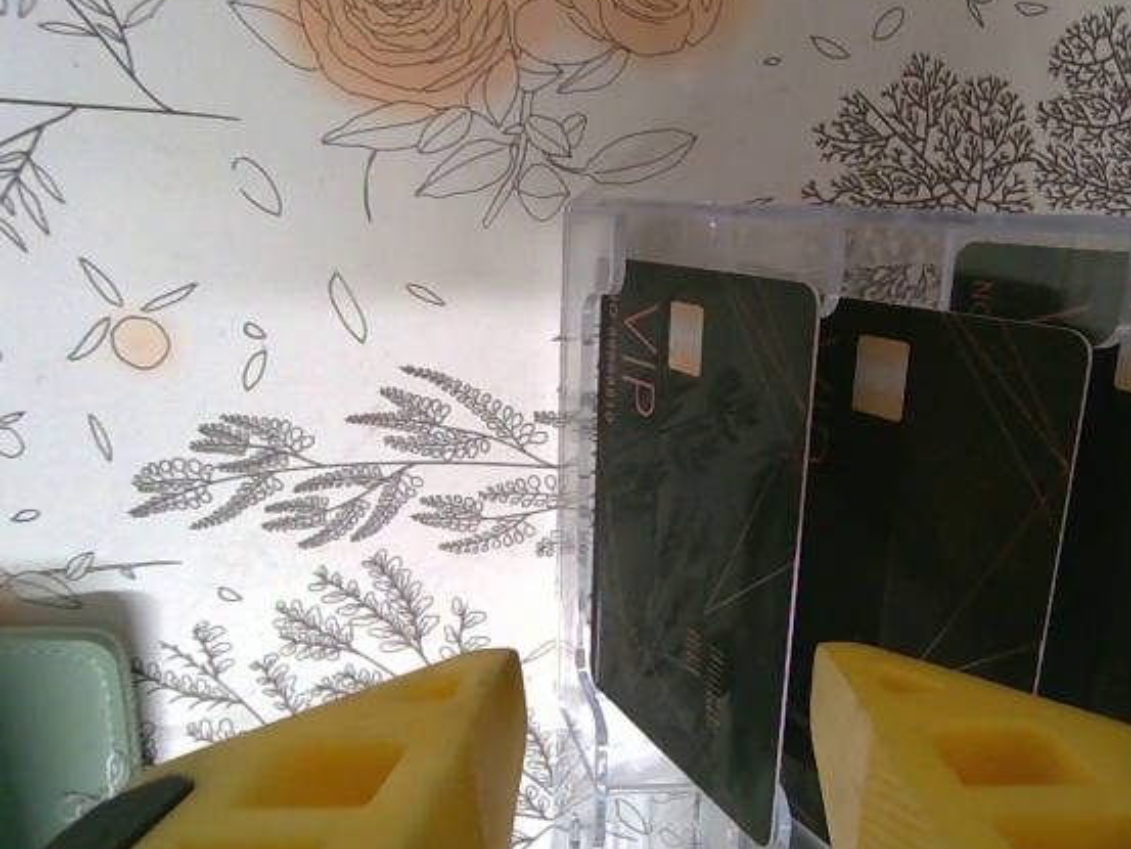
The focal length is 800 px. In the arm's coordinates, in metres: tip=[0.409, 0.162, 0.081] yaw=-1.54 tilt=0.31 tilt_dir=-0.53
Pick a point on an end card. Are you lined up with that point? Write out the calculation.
End card: at (696, 543)
Spot straight below the gripper: (619, 531)
Error right in the image ≈ 0.010 m
Error up in the image ≈ 0.004 m
Image right, in the arm's axes = (cos(yaw), sin(yaw)) = (cos(-1.54), sin(-1.54)) = (0.031, -1.000)
Image up, in the arm's axes = (-sin(yaw), cos(yaw)) = (1.000, 0.031)
Move = error right · image right + error up · image up = 0.010 · (0.031, -1.000) + 0.004 · (1.000, 0.031) = (0.004, -0.010) m
Target = tip + move = (0.409, 0.162) + (0.004, -0.010) = (0.413, 0.152) m
Length of the move = √(0.004² + (-0.010)²) = 0.011 m
Lined up (within 0.02 m)? 0.011 < 0.02, so yes
